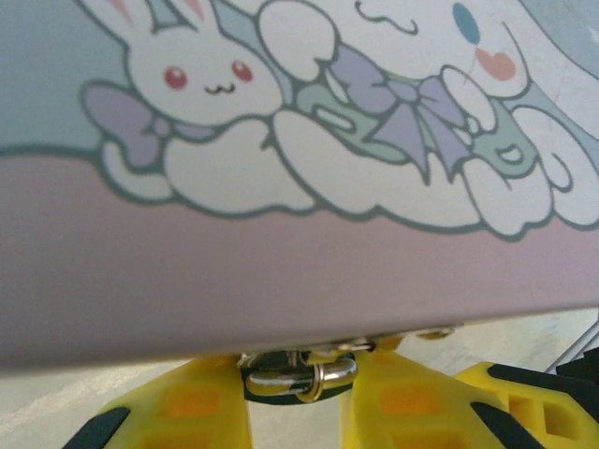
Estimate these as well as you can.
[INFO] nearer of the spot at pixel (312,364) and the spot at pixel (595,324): spot at pixel (312,364)
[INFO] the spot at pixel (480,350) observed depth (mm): 312
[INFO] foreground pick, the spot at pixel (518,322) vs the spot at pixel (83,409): spot at pixel (83,409)
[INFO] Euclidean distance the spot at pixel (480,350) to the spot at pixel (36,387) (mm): 315
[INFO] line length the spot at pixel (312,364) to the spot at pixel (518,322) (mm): 349
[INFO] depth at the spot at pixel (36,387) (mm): 132
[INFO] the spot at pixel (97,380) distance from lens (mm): 143
